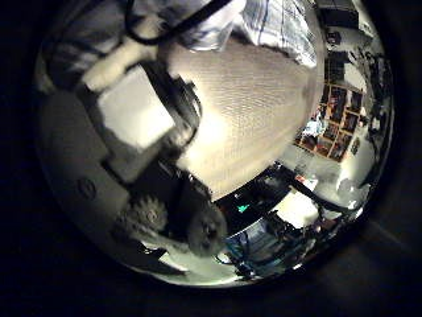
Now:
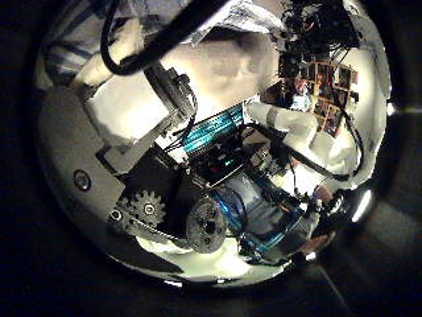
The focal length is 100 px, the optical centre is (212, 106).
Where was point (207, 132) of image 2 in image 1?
hidden
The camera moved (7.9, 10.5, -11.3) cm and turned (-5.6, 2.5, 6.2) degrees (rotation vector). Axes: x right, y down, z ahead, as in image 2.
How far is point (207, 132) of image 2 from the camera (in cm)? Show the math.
Match in image 1: hidden, so can't triangulate
Estimated depth ≈ 42.0 cm
